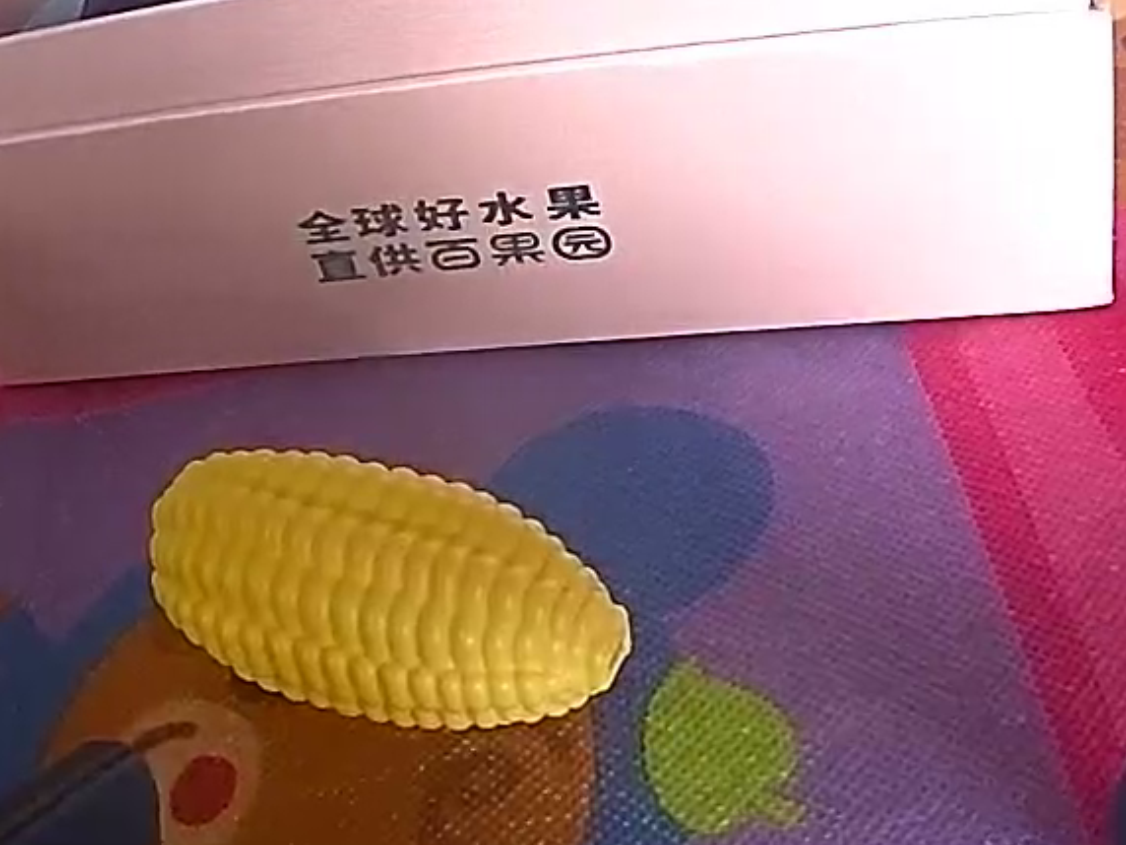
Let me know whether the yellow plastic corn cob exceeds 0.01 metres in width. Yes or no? Yes
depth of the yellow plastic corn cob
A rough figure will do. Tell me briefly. Looking through the camera, the yellow plastic corn cob is about 0.17 metres away.
